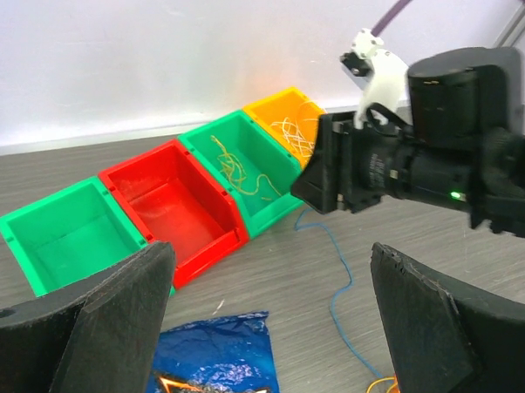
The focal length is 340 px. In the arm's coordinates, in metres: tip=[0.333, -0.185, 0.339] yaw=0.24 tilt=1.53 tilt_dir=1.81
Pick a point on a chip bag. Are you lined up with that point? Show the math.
Chip bag: pixel (214, 366)
Going straight down, the gripper lands at: (235, 382)
Gap right in the image ≈ -0.025 m
Gap up in the image ≈ 0.015 m
Image right, in the arm's axes = (cos(yaw), sin(yaw)) = (cos(0.24), sin(0.24)) = (0.971, 0.238)
Image up, in the arm's axes = (-sin(yaw), cos(yaw)) = (-0.238, 0.971)
Move = gap right · image right + gap up · image up = -0.025 · (0.971, 0.238) + 0.015 · (-0.238, 0.971) = (-0.028, 0.009) m
New position = tip + move = (0.333, -0.185) + (-0.028, 0.009) = (0.305, -0.176) m
Distance to move = √((-0.028)² + 0.009²) = 0.029 m
Lined up (within 0.02 m)? 0.029 ≥ 0.02, so no
